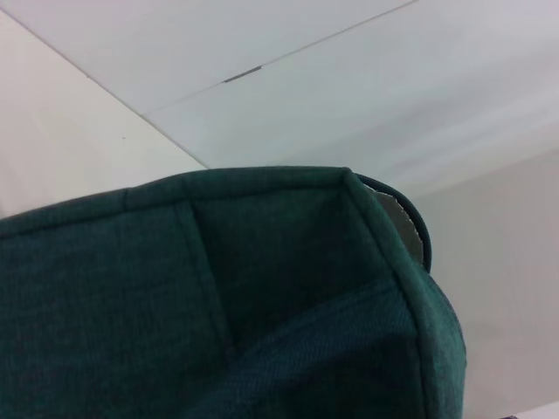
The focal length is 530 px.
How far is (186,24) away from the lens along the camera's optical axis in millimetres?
456

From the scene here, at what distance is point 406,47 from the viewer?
61.3 centimetres

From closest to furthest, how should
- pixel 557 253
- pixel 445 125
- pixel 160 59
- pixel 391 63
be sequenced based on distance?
pixel 160 59
pixel 391 63
pixel 445 125
pixel 557 253

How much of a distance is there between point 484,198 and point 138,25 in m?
1.308

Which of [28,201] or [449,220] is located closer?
[28,201]

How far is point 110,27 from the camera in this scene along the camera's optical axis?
1.419ft

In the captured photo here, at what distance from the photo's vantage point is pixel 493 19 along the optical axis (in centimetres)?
61.1

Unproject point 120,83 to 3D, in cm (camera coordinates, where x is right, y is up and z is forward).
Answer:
(-14.7, 12.4, 51.4)

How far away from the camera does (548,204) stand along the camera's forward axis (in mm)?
1504

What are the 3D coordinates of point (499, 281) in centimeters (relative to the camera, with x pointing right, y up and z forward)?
(63.8, -19.8, 152.0)

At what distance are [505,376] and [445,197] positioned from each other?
1.737ft

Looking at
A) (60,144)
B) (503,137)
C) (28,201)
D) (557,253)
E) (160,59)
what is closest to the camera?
(28,201)

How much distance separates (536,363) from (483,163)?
597 mm

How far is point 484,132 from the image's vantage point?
3.496 feet

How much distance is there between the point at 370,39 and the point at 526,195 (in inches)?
44.50

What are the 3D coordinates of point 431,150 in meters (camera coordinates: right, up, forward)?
(0.319, 0.124, 1.080)

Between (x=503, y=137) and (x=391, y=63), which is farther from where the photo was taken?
(x=503, y=137)

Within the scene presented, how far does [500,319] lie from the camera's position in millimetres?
1517

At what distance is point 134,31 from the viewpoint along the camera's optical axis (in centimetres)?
44.7

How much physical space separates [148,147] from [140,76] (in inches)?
3.88

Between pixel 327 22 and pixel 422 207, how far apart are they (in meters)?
1.122

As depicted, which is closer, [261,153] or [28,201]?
[28,201]

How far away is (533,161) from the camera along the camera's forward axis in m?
1.512
